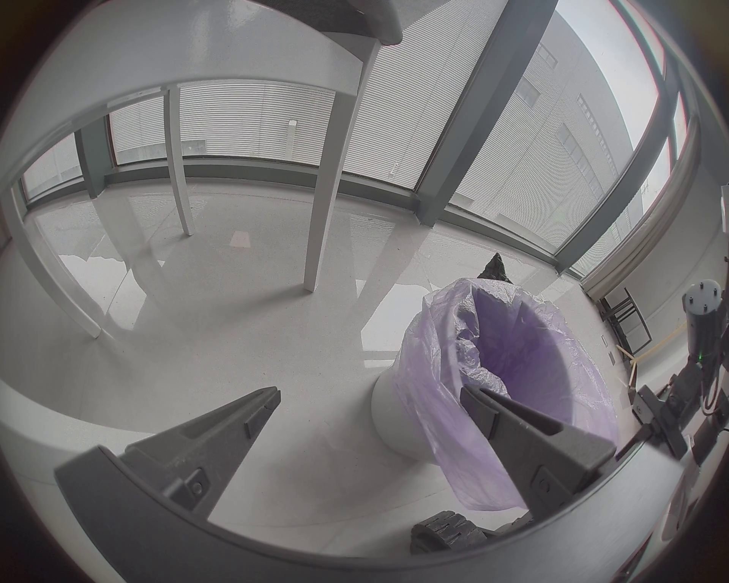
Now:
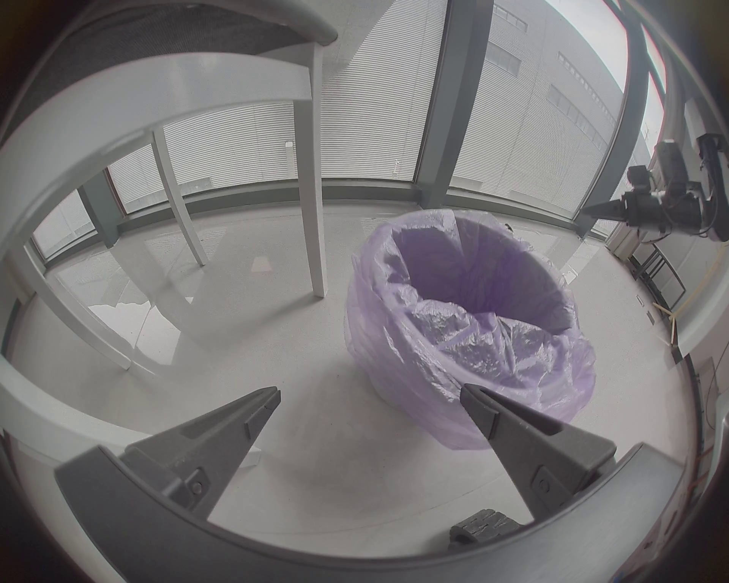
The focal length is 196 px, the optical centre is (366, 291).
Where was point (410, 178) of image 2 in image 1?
[411, 186]
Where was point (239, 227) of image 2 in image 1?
[231, 201]
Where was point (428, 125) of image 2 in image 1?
[441, 140]
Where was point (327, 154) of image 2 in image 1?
hidden
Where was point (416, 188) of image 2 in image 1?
[415, 198]
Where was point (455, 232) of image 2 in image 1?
moved
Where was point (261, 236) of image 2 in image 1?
[253, 215]
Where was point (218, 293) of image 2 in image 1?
[201, 269]
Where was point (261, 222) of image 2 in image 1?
[254, 200]
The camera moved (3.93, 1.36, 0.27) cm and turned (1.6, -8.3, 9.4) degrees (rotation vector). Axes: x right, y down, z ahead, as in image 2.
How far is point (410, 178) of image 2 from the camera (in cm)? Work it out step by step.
In image 1: (411, 186)
Lens distortion: too large to triangulate
Depth ≈ 76.5 cm
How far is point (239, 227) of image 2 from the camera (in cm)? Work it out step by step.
In image 1: (231, 201)
Lens distortion: too large to triangulate
Depth ≈ 57.0 cm
